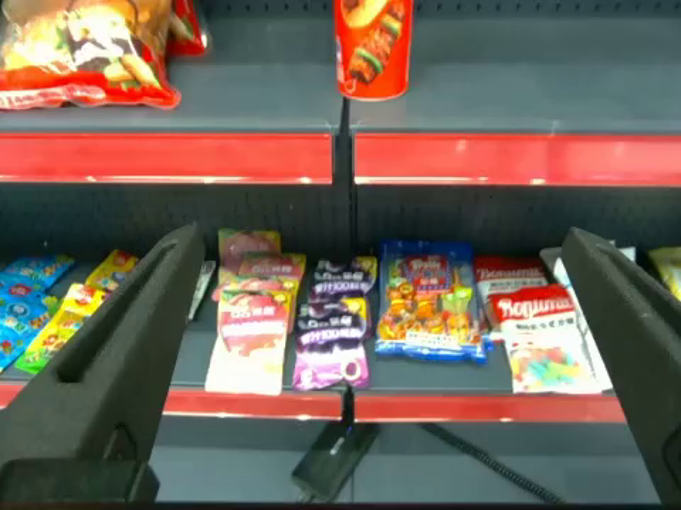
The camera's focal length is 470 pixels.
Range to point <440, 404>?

Depth: 26.2 in.

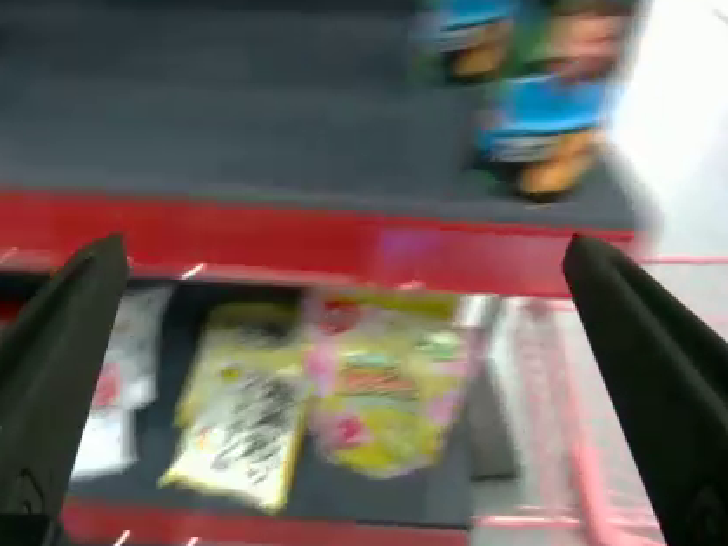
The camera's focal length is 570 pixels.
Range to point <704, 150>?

Depth: 92.0 in.

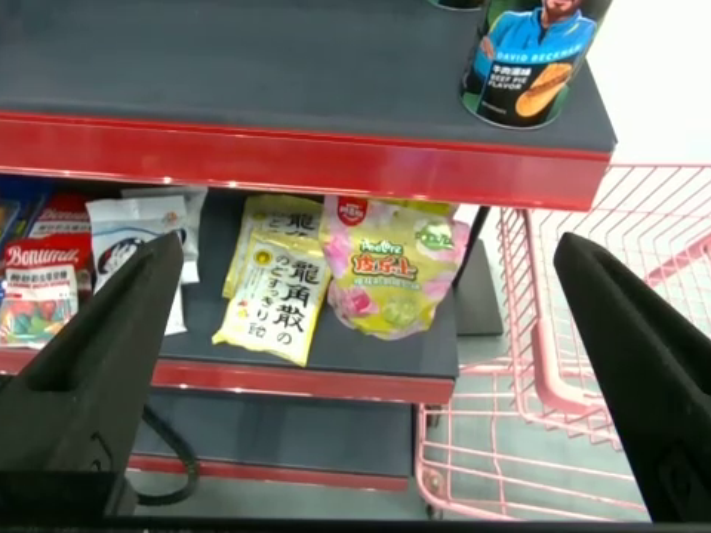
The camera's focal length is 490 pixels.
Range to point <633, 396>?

Depth: 3.9 in.

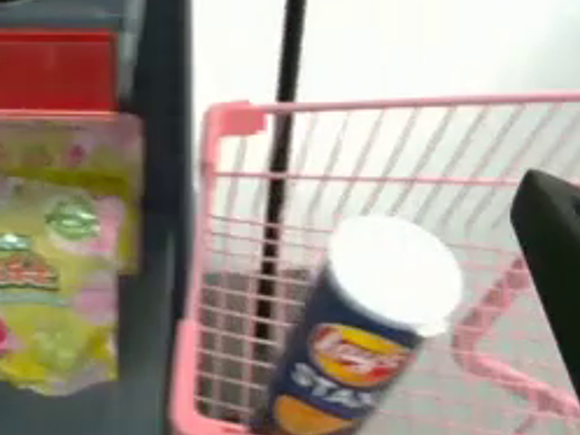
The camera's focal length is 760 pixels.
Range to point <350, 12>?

Depth: 86.3 in.

